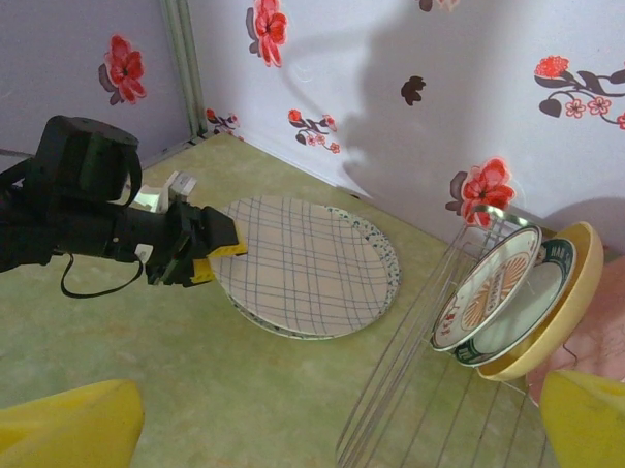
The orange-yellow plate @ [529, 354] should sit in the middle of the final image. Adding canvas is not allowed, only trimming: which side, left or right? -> left
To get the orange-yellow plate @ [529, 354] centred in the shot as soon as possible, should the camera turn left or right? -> right
